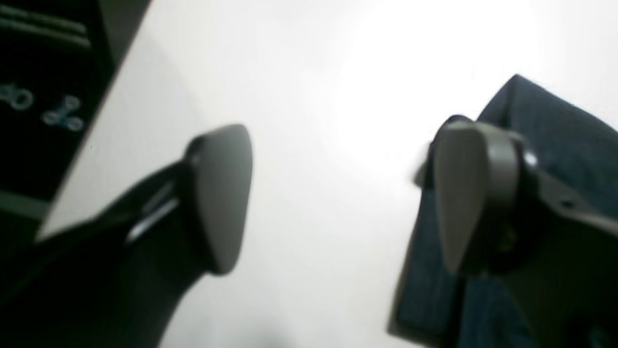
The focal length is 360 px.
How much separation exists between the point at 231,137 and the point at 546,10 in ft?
0.920

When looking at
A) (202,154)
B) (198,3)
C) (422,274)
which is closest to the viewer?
(202,154)

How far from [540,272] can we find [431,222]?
143 mm

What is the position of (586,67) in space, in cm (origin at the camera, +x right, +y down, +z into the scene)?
(20.3, -7.8, 23.9)

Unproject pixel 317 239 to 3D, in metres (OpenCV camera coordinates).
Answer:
(0.006, 0.040, 0.218)

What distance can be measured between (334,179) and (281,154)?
1.50 inches

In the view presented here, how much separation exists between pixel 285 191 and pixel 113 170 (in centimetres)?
10.8

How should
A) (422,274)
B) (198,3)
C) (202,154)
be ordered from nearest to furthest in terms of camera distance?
(202,154)
(422,274)
(198,3)

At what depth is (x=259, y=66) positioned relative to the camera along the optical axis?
25.4 centimetres

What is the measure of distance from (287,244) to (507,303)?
5.05 inches

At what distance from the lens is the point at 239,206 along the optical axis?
10.4 cm

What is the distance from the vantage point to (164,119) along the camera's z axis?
0.246 m

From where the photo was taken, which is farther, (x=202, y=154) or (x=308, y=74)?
(x=308, y=74)

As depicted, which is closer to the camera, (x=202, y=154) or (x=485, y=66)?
(x=202, y=154)

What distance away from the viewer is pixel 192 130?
0.798 feet

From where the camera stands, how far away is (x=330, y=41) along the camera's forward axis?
25.7cm

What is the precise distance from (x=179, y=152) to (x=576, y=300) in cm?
22.5

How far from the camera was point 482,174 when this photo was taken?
7.4 cm

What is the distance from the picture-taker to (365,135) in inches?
9.24

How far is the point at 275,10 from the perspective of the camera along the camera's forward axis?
267 mm

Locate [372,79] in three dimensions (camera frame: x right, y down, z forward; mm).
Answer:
(45, -66, 246)

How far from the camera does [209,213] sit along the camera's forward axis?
0.085m
